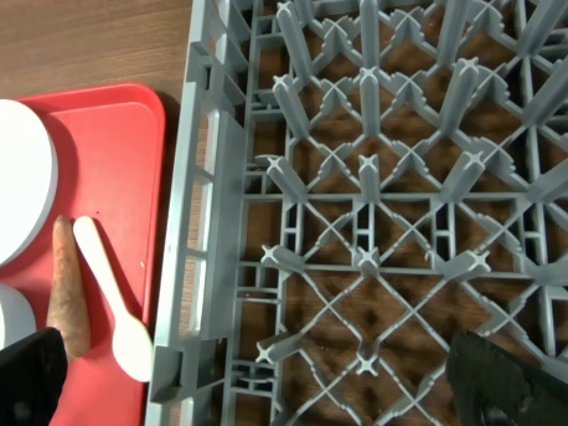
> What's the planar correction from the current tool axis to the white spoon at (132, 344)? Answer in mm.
98mm to the left, then 160mm down
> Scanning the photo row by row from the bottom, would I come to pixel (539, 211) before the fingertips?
no
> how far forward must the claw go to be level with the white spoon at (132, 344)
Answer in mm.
165mm
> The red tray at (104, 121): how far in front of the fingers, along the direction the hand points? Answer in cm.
31.8cm
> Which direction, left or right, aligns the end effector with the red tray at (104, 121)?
left
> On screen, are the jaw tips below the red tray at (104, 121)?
yes
